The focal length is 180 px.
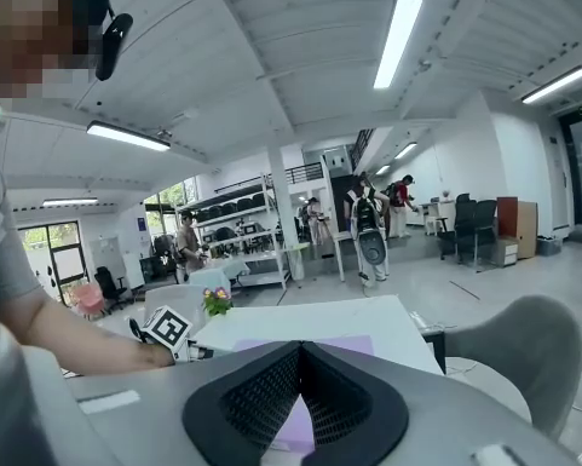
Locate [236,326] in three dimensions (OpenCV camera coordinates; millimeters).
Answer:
(-199, 329, 592)

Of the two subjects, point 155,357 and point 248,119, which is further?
point 248,119

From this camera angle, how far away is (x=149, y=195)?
13.820 feet

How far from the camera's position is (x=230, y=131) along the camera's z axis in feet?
9.770

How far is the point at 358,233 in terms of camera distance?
2.213 metres

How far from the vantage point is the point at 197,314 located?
66.1 centimetres

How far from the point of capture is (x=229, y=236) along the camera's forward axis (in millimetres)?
3361

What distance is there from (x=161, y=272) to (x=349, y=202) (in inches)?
227.81

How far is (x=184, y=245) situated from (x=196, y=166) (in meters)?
1.910

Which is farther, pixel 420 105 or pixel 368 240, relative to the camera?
pixel 420 105

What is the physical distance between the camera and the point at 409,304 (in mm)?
1699

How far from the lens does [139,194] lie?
3999 mm

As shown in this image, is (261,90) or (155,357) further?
(261,90)

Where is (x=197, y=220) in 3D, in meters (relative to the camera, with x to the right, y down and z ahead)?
(-1.794, -0.252, 3.352)

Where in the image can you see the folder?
[357, 344]

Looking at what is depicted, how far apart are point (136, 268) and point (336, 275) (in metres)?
5.514

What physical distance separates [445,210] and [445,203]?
0.128 meters

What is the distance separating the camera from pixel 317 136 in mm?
3180
